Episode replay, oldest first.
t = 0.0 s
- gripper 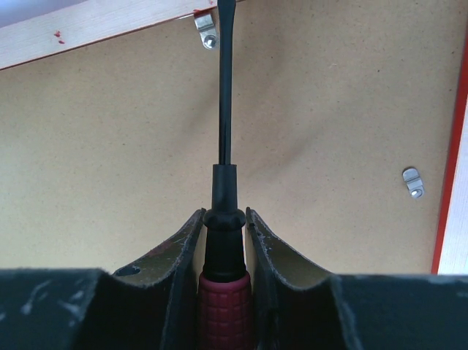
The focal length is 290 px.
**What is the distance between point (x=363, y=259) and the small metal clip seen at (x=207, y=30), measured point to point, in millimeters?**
186 mm.

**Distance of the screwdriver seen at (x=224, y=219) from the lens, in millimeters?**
116 mm.

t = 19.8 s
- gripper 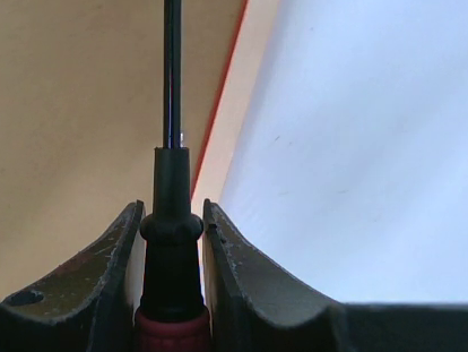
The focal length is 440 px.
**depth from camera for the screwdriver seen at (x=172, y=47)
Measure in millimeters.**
117 mm.

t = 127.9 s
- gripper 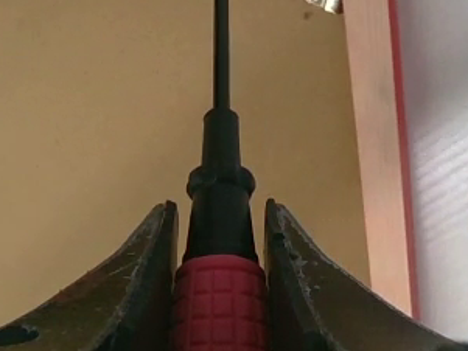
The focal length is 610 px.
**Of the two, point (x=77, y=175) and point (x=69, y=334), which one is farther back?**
Point (x=77, y=175).

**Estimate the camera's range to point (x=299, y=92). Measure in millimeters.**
245 mm.

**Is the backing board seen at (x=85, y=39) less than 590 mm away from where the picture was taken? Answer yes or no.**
Yes.

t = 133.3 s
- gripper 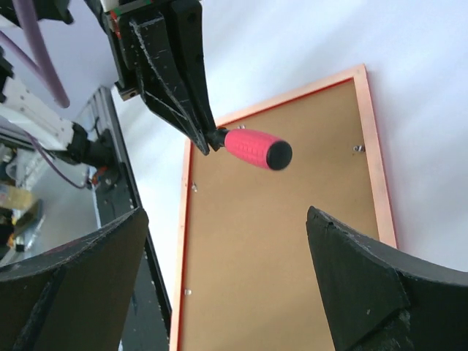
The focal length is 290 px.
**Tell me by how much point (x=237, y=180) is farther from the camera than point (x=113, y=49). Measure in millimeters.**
244 mm.

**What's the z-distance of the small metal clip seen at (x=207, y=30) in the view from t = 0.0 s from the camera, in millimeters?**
141 mm.

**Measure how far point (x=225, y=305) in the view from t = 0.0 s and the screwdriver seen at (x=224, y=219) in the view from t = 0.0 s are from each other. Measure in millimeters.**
33 mm.

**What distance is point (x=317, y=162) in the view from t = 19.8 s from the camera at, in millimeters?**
280 mm.

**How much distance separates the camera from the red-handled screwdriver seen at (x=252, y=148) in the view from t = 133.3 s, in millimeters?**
185 mm.

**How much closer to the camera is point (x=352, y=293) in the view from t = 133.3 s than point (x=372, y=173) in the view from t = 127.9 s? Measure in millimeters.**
146 mm.

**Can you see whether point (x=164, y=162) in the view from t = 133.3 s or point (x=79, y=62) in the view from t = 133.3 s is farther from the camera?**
Point (x=79, y=62) in the view from t = 133.3 s.

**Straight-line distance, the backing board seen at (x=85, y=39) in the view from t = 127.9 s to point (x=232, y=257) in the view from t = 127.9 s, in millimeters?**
186 mm.

